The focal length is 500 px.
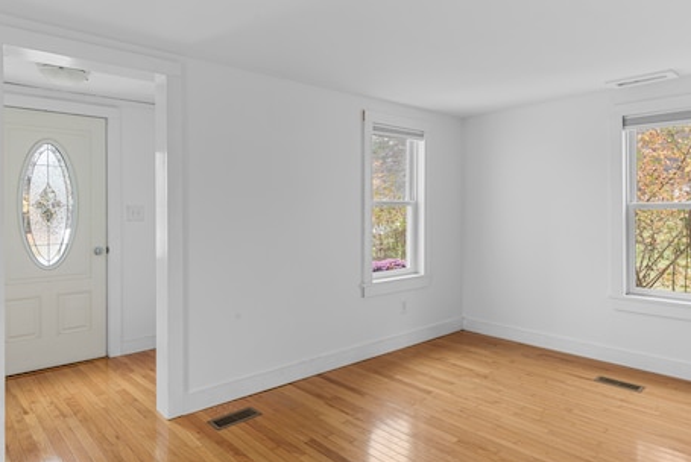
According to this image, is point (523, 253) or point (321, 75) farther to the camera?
point (523, 253)

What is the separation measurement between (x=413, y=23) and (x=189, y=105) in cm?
160

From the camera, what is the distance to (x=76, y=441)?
303 centimetres

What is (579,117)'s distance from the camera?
4450mm

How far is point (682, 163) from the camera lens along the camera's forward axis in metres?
3.95

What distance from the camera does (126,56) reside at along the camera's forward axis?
301 centimetres

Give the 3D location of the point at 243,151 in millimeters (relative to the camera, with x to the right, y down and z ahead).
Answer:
(-746, -591, 3632)

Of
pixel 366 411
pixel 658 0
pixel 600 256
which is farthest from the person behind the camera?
pixel 600 256

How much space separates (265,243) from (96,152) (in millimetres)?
1956

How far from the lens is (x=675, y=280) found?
4.09 meters

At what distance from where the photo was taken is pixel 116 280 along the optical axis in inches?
184

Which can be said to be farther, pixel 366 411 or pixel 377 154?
pixel 377 154

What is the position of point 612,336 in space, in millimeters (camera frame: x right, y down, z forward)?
(2317, 905, 4366)

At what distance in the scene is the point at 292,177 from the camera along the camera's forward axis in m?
3.96

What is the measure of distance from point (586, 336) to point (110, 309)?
434 centimetres

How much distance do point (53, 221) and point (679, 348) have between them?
5.28m

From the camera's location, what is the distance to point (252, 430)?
3.16 m

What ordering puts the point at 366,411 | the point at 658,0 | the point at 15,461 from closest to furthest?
the point at 658,0 → the point at 15,461 → the point at 366,411

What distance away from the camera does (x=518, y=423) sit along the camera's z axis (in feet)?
10.6

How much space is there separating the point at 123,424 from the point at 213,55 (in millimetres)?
2437

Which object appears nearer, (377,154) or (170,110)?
(170,110)

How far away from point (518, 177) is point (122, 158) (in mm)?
3845

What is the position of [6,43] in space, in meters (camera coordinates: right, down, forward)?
(-1.78, -0.99, 2.58)
